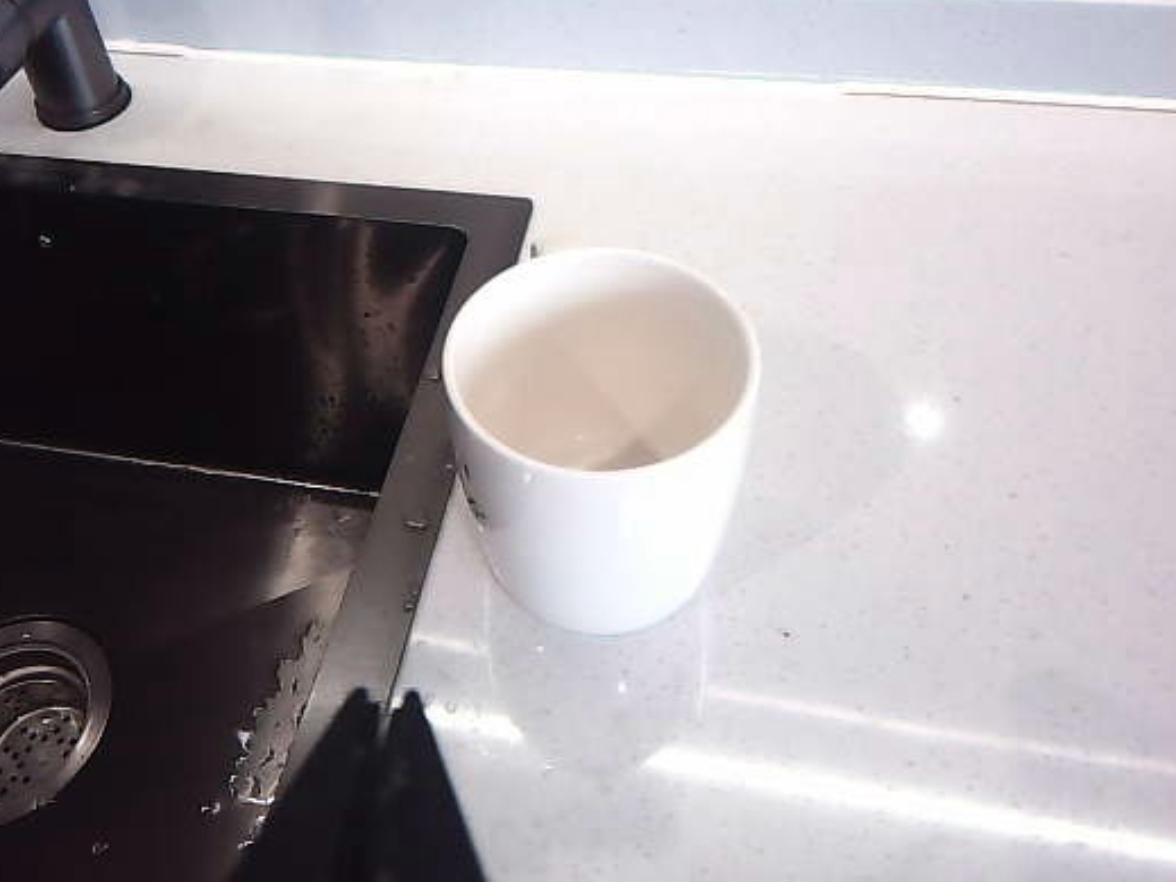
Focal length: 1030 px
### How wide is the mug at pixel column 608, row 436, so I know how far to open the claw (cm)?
A grasp on the mug at pixel column 608, row 436 requires a jaw opening of about 8.0 centimeters.

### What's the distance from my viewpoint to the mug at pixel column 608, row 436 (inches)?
The distance from the camera to the mug at pixel column 608, row 436 is 14.2 inches.

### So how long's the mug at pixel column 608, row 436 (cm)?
Based on the photo, the length of the mug at pixel column 608, row 436 is estimated at 11.7 centimeters.

